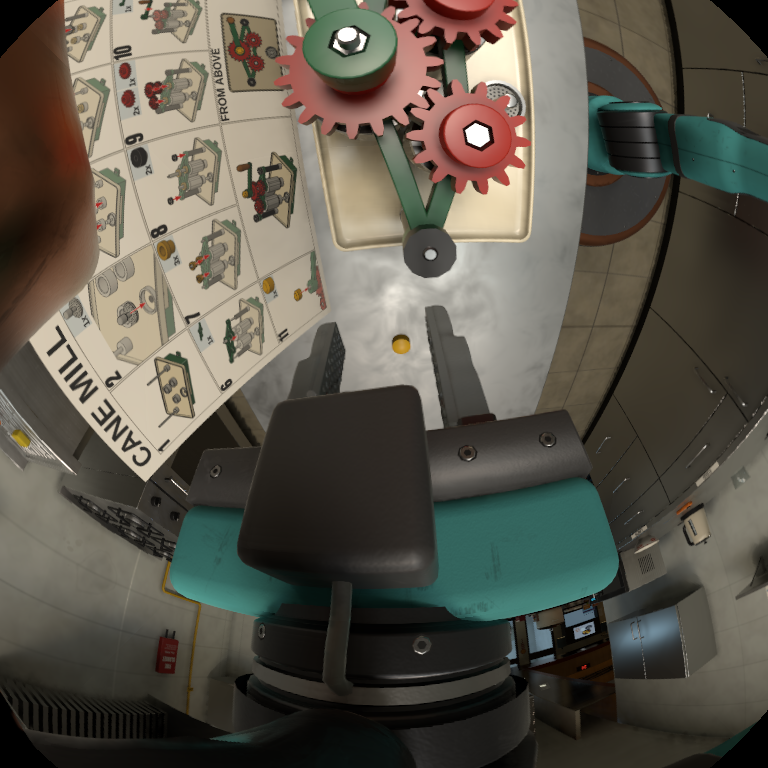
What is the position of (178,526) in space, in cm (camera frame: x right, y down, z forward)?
(-85.9, 59.6, 96.9)

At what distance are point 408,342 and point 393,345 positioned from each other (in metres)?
0.021

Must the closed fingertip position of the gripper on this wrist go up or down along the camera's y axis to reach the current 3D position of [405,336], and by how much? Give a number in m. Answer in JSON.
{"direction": "up", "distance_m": 0.038}

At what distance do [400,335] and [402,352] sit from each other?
2.4 cm

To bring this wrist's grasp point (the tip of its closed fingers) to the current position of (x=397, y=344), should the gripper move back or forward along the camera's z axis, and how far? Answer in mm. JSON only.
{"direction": "forward", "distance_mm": 257}

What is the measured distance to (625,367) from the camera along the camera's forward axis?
1398 millimetres

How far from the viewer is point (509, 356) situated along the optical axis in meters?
0.447

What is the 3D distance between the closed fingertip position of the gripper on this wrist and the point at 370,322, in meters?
0.259

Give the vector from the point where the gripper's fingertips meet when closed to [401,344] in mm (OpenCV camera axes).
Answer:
(24, -26, 257)

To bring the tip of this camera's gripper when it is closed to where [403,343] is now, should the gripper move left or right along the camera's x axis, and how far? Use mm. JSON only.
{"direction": "right", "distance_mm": 27}

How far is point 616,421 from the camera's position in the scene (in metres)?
1.430

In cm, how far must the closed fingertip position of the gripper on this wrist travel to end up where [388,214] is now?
15.5

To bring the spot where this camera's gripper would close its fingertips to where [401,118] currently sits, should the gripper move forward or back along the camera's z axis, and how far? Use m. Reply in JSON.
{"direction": "back", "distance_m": 0.056}

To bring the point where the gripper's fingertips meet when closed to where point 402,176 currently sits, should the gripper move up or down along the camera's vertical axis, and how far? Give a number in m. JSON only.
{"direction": "up", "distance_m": 0.083}

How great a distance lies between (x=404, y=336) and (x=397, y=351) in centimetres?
2.3

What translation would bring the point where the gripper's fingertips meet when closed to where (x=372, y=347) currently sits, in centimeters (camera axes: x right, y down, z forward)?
(-1.6, -2.4, 28.1)

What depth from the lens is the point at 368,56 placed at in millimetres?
61

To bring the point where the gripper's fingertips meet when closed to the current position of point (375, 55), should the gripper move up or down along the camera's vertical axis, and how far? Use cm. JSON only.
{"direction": "up", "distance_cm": 8.5}

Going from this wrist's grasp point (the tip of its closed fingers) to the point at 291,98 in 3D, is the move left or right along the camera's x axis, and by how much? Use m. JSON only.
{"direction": "left", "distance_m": 0.042}

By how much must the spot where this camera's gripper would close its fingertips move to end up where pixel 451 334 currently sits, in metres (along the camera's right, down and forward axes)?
(0.029, 0.008, -0.031)
